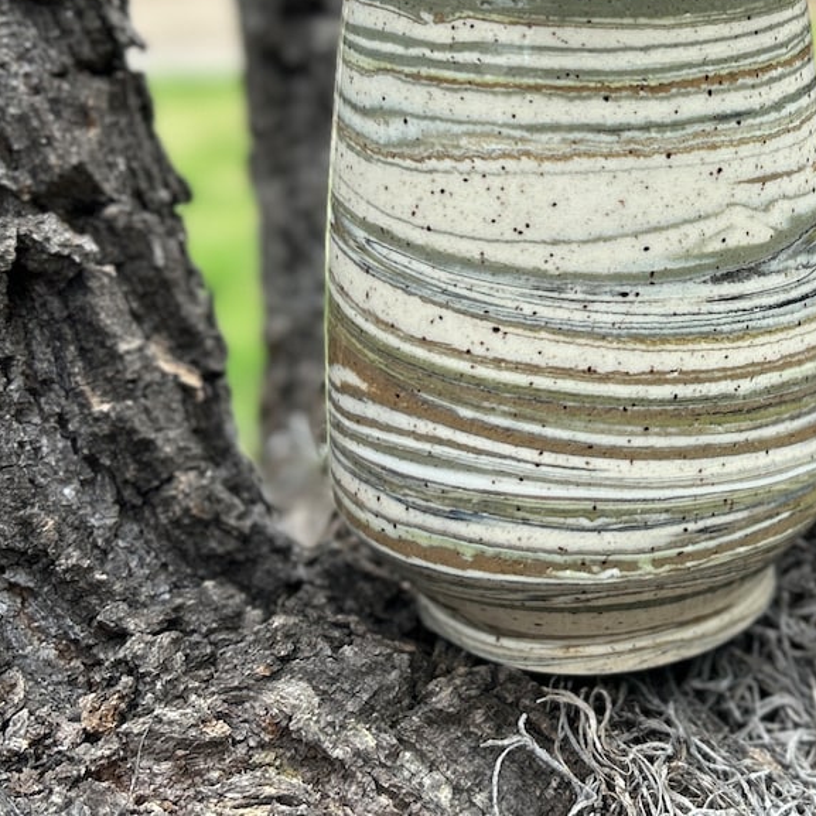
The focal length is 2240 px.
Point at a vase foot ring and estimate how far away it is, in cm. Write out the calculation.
Position in the image: (615, 644)
Edges: (432, 630), (768, 604)
Size in the image = sqrt((768 - 432)**2 + (630 - 604)**2) = 337 px
Real size ~ 7.5 cm
Depth = focal length * real size / size in the image = 2240 * 7.5 / 337 = 49.9 cm
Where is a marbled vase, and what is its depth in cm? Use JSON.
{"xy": [577, 222], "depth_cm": 44.2}
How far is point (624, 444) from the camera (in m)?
0.455
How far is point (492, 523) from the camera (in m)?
0.464
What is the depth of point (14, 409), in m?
0.487
